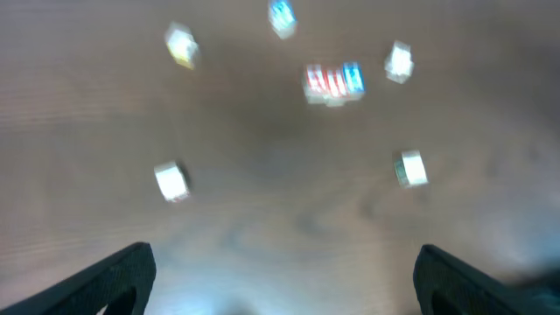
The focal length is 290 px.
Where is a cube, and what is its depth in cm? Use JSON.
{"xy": [170, 178], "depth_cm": 37.3}
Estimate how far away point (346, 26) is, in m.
0.511
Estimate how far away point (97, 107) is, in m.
0.416
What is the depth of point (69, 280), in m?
0.066
